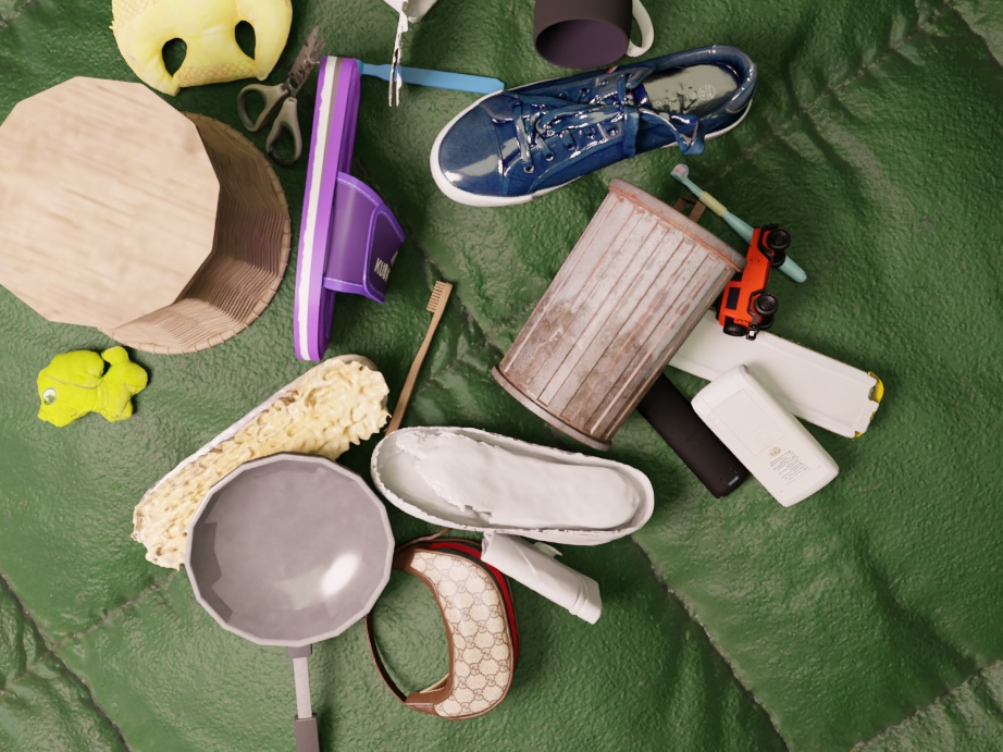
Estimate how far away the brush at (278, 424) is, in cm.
90.6
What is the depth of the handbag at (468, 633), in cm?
90.5
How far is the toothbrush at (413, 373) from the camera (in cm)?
92.0
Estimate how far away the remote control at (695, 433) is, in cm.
90.7
